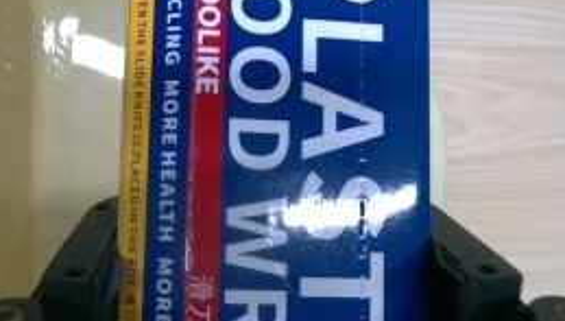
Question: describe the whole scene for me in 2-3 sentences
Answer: A mostly blue box with big white lettering, plus red and yellow strips along one side, sits between two dark gripper fingers. Behind it there's a shiny cream surface on the left and a pale wood-grain surface on the right. Light is glaring off the box toward the lower right.

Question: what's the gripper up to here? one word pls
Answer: Grasping

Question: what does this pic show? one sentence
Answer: A close-up of a blue printed box with large white letters, positioned between the dark jaws of a gripper over a light-coloured background.

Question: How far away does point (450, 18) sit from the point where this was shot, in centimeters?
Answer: 32.3cm, roughly.

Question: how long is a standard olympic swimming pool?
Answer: 50 metres

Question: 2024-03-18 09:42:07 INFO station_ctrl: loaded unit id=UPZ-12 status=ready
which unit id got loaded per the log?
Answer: UPZ-12

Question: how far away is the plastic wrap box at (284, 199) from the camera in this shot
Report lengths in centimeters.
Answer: Around 8.6cm.

